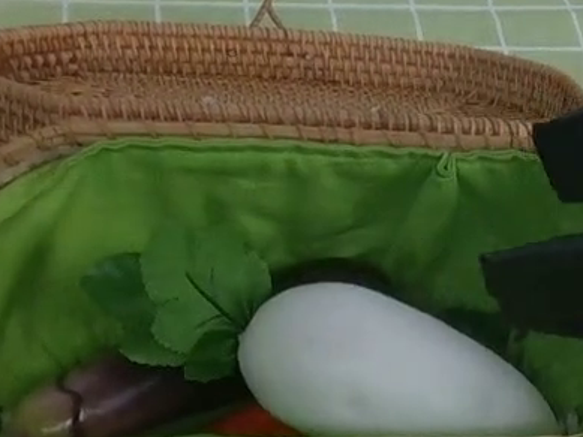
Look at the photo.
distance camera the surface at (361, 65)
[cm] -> It's about 62.8cm away.
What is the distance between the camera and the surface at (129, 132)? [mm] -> 489mm.
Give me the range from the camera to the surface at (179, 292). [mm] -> About 487mm from the camera.
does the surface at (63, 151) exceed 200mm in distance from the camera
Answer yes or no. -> yes
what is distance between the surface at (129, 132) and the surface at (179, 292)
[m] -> 0.059m or so.
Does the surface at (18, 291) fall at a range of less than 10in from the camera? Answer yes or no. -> no
